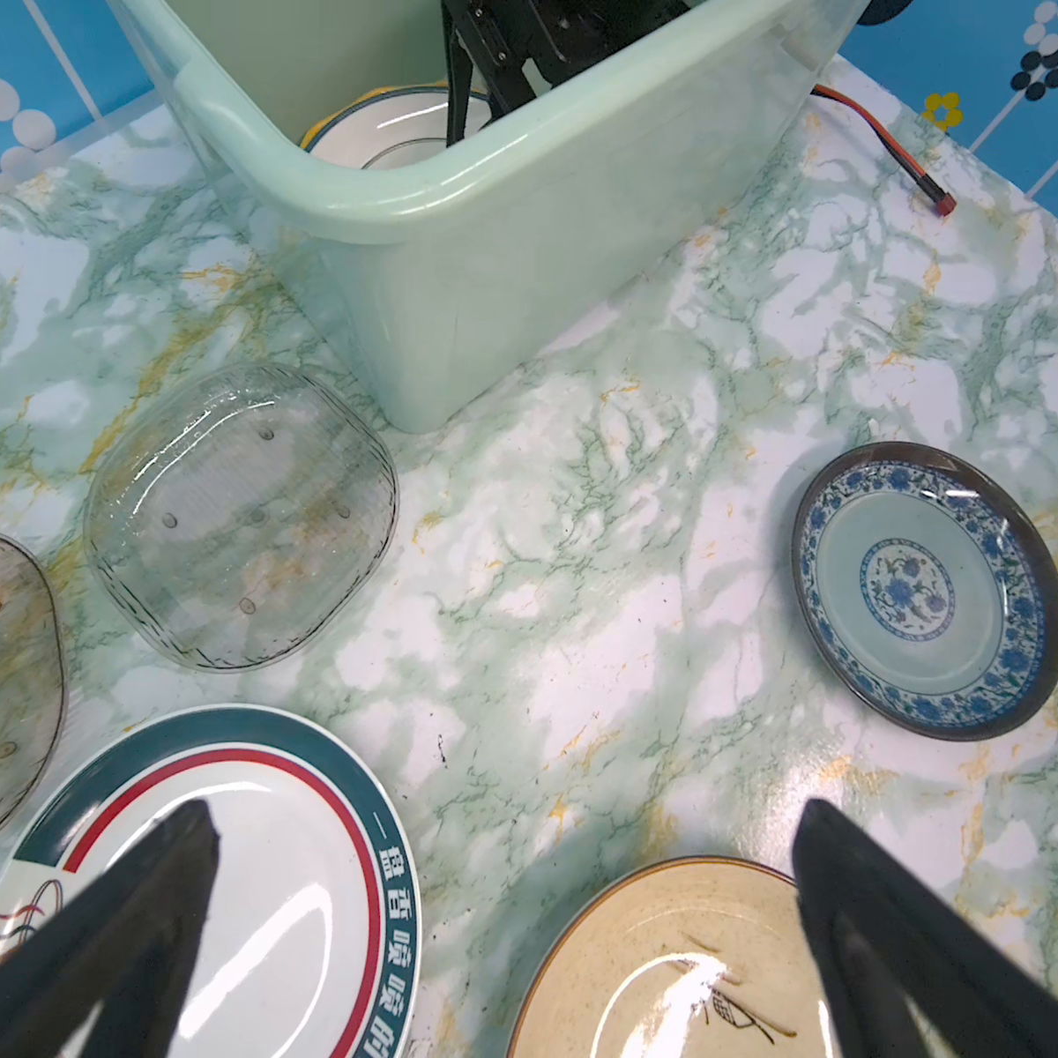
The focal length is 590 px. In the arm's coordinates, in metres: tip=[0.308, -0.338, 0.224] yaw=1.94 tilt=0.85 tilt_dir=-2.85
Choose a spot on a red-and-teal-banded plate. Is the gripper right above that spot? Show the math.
Red-and-teal-banded plate: pixel (296, 868)
Where the gripper would land: (457, 778)
Offset right in the image ≈ -0.074 m
Offset up in the image ≈ -0.035 m
Image right, in the arm's axes = (cos(yaw), sin(yaw)) = (cos(1.94), sin(1.94)) = (-0.361, 0.933)
Image up, in the arm's axes = (-sin(yaw), cos(yaw)) = (-0.933, -0.361)
Move = offset right · image right + offset up · image up = -0.074 · (-0.361, 0.933) + (-0.035) · (-0.933, -0.361) = (0.059, -0.056) m
Target = tip + move = (0.308, -0.338) + (0.059, -0.056) = (0.367, -0.394) m
Length of the move = √(0.059² + (-0.056)²) = 0.081 m
Lined up (within 0.02 m)? 0.081 ≥ 0.02, so no
